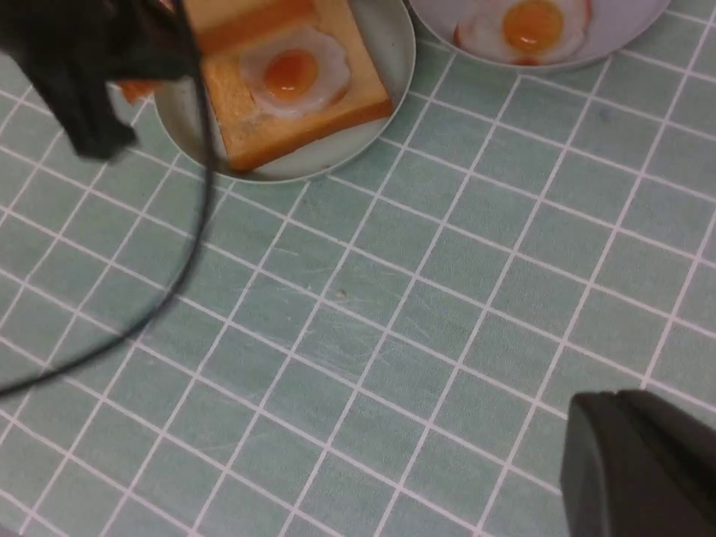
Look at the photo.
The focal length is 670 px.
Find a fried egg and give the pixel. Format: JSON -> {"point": [292, 71]}
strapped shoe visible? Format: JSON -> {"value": false}
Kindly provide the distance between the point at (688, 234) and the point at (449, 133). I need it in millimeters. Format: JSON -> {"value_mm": 162}
